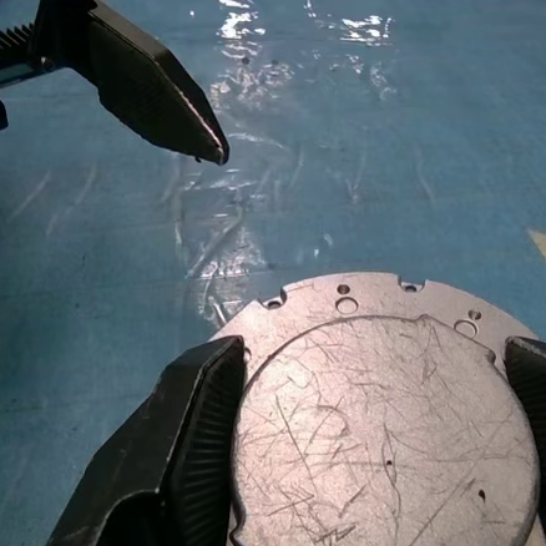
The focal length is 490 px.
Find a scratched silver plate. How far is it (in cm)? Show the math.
Position in the image: (387, 464)
Edges: (236, 440), (530, 433)
Size in the image = sqrt((530 - 236)**2 + (440 - 433)**2) = 294 px
Physical size ~ 5.0 cm
Distance from the camera = focal length * physical size / size in the image = 490 * 5.0 / 294 = 8.3 cm
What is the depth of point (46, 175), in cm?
21.1
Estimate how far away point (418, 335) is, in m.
0.098
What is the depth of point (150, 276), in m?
0.176
